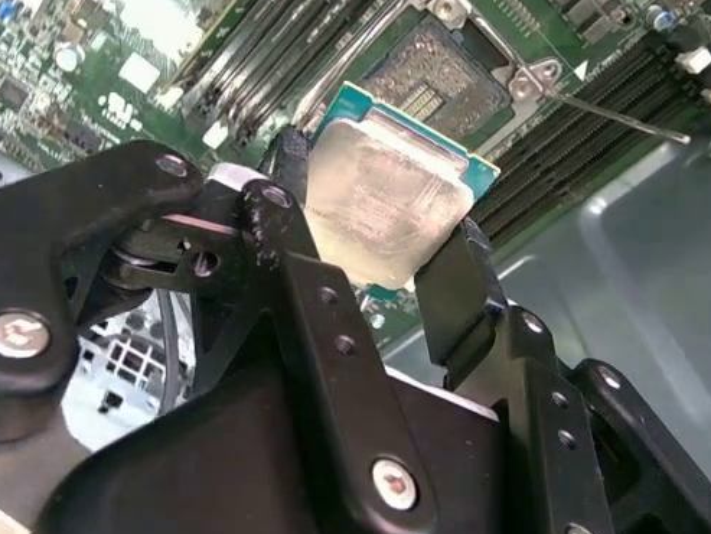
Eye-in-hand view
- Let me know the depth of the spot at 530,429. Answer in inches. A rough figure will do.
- about 3 in
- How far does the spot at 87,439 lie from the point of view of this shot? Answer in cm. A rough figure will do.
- about 24 cm
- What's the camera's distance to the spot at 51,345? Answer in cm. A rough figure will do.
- about 6 cm
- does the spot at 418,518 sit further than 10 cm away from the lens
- no
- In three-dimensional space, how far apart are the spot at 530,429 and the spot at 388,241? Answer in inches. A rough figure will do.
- about 3 in
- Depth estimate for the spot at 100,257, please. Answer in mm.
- about 88 mm
